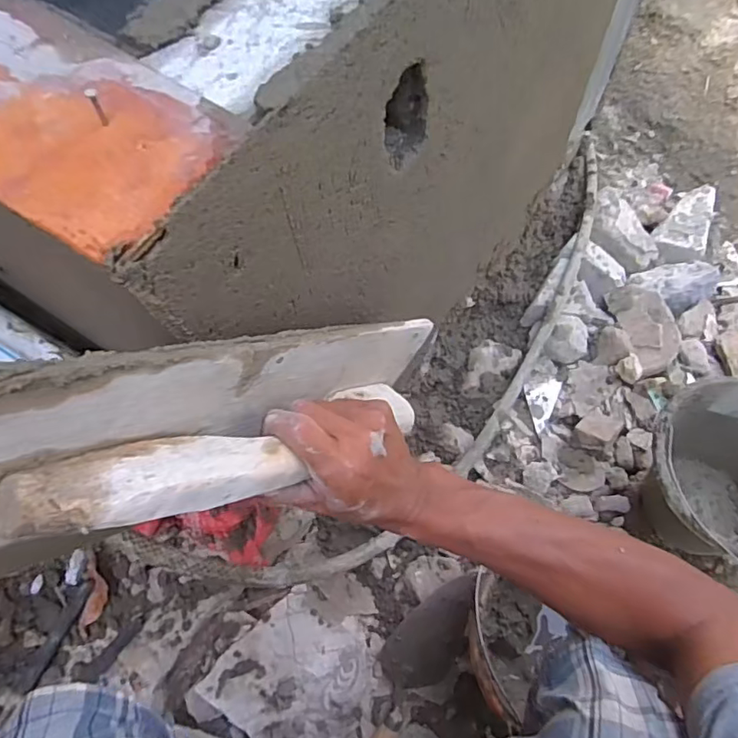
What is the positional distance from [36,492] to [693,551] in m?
0.82

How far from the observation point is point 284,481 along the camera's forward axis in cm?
36.4

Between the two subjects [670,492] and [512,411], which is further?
[512,411]

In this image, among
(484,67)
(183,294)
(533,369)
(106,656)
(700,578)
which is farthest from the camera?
(533,369)

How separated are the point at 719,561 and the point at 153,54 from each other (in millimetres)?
870

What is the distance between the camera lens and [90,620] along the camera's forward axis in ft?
2.10

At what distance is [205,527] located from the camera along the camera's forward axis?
0.60 metres

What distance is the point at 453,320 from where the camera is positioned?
2.927 ft

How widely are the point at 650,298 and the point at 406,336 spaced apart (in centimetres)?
62.3

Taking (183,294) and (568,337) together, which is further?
(568,337)

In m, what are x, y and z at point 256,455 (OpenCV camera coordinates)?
(-0.065, 0.053, 0.339)

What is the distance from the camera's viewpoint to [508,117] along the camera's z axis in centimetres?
63.8

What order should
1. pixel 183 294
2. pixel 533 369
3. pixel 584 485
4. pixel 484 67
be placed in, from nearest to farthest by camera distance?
1. pixel 183 294
2. pixel 484 67
3. pixel 584 485
4. pixel 533 369

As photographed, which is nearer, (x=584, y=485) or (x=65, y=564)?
(x=65, y=564)

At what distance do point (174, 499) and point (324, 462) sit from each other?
10.3cm

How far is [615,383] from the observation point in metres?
0.91

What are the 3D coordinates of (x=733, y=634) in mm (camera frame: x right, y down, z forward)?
(245, 178, 340)

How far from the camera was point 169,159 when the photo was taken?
288 mm

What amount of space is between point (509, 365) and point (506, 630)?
0.43 meters

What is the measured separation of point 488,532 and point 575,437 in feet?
1.68

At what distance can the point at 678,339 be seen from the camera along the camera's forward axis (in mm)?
916

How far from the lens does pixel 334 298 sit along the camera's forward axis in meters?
0.47

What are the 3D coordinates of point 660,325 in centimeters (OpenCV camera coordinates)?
(49.7, -7.2, 91.8)
